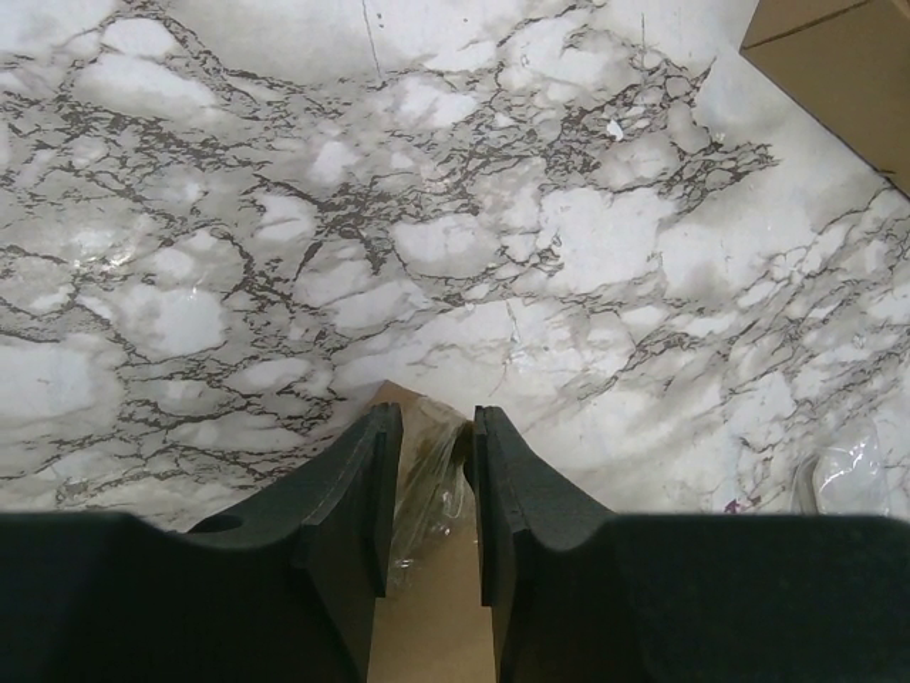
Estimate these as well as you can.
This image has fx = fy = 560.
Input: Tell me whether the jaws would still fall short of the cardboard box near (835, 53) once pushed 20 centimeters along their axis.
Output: No
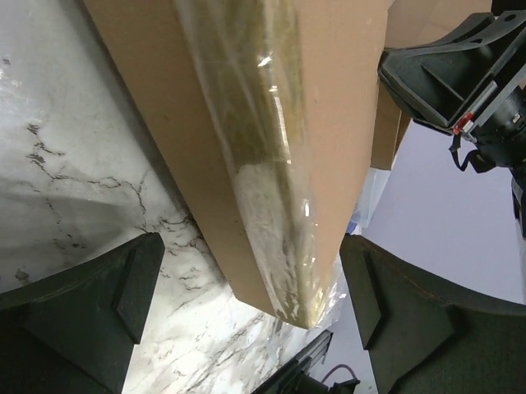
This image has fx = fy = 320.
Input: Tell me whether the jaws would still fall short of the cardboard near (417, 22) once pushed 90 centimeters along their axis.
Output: No
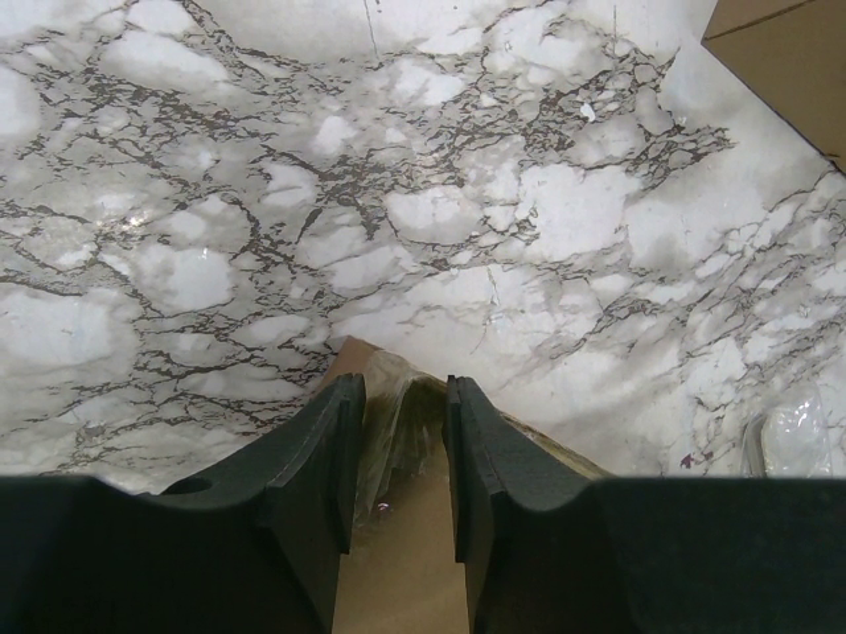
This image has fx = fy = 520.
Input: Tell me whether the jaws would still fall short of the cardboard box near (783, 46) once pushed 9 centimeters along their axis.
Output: Yes
